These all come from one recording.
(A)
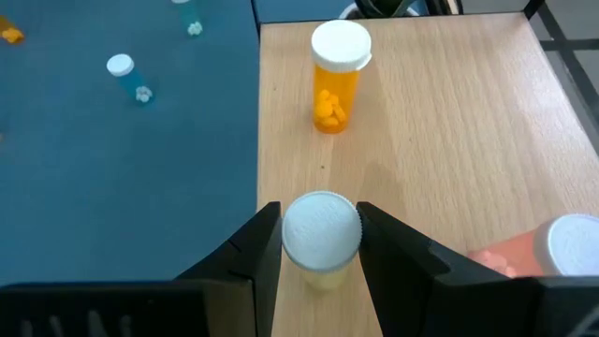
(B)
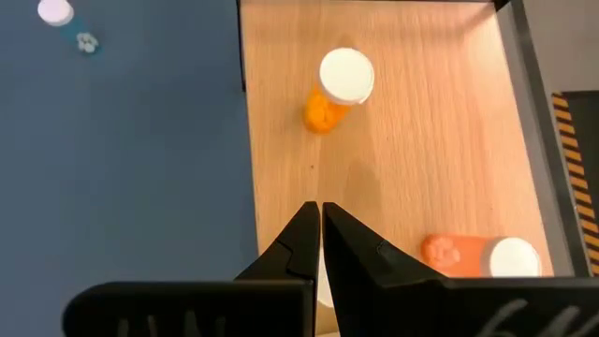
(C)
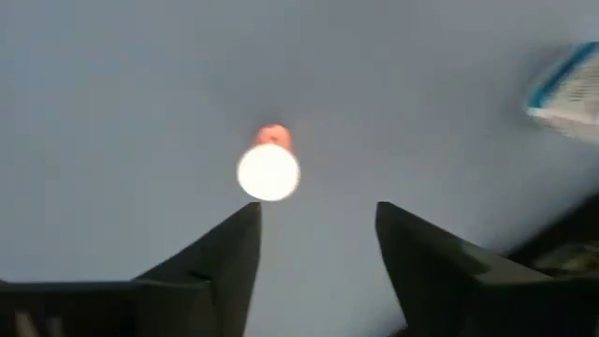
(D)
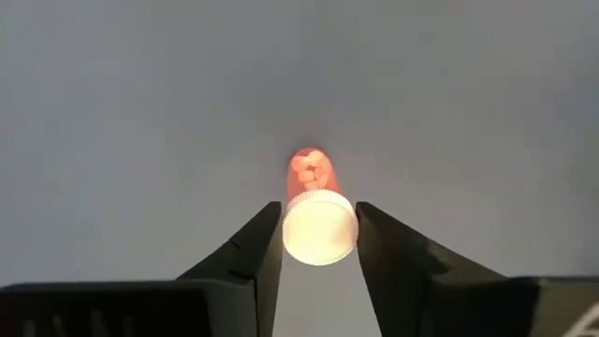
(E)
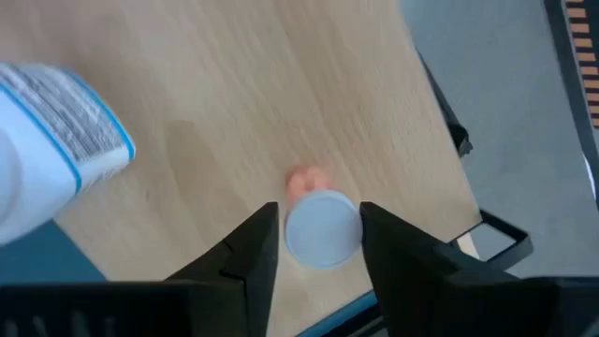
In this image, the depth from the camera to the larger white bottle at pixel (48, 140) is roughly 8.4 cm.
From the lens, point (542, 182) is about 137.5 cm away.
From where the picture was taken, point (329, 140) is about 16.0 cm away.
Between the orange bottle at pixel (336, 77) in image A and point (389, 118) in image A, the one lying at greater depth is point (389, 118) in image A.
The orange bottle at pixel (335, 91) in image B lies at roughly 13.7 cm from the camera.
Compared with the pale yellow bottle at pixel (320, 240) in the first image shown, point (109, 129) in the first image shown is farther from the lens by 27.2 cm.
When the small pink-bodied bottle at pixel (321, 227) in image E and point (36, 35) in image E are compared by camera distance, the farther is point (36, 35) in image E.
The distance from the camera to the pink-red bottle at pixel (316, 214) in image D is 9.6 cm.
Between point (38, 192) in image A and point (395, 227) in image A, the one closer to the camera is point (395, 227) in image A.
